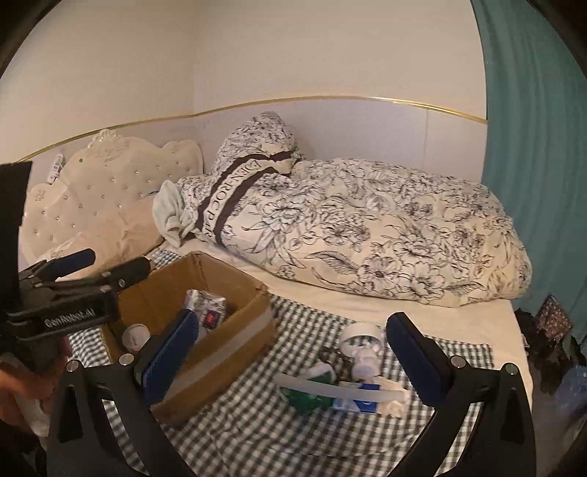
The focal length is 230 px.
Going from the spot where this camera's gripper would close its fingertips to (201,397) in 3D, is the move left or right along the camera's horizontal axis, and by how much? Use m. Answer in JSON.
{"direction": "left", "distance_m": 0.143}

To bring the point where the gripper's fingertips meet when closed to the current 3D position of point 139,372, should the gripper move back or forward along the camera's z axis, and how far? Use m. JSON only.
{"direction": "back", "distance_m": 0.070}

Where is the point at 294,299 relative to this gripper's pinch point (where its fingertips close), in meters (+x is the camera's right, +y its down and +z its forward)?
(0.003, 0.096, 0.424)

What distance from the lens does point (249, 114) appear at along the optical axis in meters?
1.325

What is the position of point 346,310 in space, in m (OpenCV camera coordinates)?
(0.127, 0.151, 0.512)

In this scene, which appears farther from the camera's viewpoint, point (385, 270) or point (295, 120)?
point (295, 120)

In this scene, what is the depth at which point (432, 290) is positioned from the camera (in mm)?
472

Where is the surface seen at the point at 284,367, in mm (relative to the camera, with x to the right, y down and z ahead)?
(-17, 226, 380)

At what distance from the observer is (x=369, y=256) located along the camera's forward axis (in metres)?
0.527

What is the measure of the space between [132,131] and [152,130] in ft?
0.568

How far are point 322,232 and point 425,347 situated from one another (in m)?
0.496

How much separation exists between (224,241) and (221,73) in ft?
4.847

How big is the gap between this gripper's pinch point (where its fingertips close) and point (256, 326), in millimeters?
248

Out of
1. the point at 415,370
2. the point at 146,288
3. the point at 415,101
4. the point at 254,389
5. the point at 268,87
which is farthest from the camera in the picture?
the point at 268,87

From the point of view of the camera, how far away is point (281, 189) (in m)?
0.685

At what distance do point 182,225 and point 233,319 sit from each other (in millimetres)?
631

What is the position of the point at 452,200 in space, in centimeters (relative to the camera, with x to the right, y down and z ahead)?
(50.2, -14.6, 57.4)

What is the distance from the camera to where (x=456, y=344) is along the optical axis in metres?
0.361

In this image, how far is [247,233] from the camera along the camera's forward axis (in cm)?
61.1

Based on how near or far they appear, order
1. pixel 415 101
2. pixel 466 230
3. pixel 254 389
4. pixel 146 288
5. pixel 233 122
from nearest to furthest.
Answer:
pixel 254 389
pixel 146 288
pixel 466 230
pixel 415 101
pixel 233 122

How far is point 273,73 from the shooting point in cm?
111.8

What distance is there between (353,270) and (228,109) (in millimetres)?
1496

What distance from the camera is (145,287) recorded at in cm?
38.4

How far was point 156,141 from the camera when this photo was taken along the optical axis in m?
1.344

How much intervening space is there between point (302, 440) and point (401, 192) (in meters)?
0.706

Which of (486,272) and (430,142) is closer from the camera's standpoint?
(486,272)

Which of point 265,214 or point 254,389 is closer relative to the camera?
point 254,389
